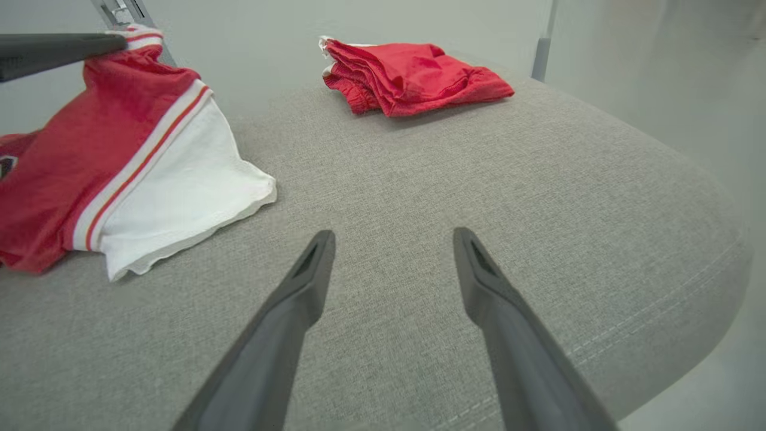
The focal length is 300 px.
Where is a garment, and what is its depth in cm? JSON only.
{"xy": [400, 78], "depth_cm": 26.5}
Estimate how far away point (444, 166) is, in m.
0.25
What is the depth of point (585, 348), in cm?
15.7
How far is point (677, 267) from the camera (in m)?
0.18
